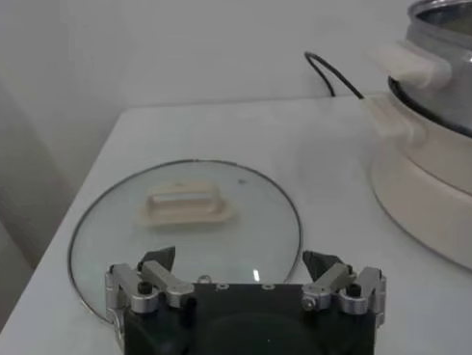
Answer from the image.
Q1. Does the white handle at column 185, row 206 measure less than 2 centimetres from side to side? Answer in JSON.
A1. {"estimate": false}

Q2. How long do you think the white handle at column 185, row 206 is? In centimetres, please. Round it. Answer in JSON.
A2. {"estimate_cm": 10}

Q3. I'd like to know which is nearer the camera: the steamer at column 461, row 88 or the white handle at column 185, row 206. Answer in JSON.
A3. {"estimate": "steamer"}

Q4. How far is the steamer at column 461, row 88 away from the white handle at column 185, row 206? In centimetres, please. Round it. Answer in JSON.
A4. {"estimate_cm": 29}

